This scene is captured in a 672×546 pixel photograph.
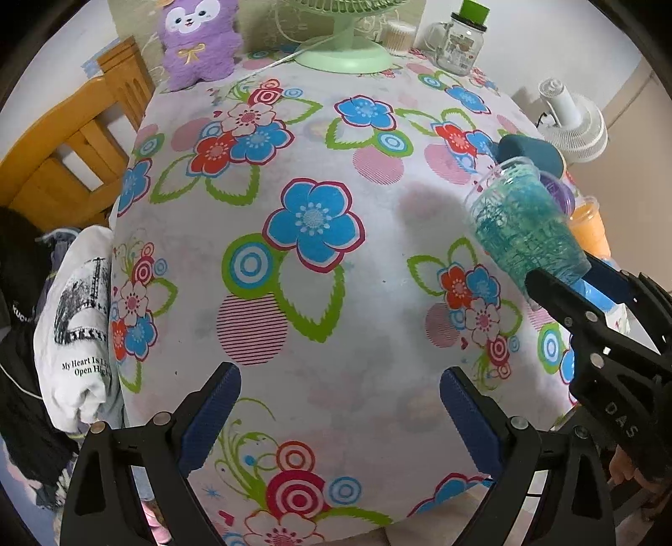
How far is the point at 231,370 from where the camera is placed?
0.343 ft

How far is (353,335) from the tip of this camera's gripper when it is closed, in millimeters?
67

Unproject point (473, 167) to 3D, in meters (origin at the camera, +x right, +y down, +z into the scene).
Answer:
(0.165, -0.153, 0.258)

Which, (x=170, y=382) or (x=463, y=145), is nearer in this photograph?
(x=170, y=382)

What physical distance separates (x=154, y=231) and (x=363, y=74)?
0.371 meters

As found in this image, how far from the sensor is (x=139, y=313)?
0.183 meters

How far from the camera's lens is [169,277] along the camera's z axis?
0.639 feet

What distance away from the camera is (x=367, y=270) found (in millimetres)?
211

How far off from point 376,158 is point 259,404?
0.843ft

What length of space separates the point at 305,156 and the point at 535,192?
21.4 centimetres

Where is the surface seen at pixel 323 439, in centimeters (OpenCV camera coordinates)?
(-1.2, 11.1, 17.3)

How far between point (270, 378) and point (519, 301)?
24.5cm

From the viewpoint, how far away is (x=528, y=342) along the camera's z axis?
8.11 inches

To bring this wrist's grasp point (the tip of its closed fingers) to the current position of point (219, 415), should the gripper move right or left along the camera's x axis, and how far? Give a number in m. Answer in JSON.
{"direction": "left", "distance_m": 0.047}

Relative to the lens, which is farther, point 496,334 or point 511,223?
point 496,334

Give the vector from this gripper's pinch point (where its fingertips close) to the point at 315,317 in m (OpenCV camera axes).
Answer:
(-0.018, -0.016, 0.067)

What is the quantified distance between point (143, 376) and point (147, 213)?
0.166 m

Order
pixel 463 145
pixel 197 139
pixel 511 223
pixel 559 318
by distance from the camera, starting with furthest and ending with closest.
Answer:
1. pixel 463 145
2. pixel 197 139
3. pixel 511 223
4. pixel 559 318

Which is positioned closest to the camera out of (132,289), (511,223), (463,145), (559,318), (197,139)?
(559,318)

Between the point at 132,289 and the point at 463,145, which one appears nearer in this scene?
the point at 132,289

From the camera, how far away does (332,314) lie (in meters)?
0.199

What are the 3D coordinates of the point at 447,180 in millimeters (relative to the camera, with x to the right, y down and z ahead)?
(119, -123, 246)

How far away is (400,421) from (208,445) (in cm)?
15.2

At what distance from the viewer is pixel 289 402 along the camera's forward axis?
0.587ft

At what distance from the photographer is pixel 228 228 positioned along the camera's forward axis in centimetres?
21.1

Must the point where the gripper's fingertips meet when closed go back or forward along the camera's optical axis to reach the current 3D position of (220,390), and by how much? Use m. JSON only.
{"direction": "back", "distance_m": 0.039}

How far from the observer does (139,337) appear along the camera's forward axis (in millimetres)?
178
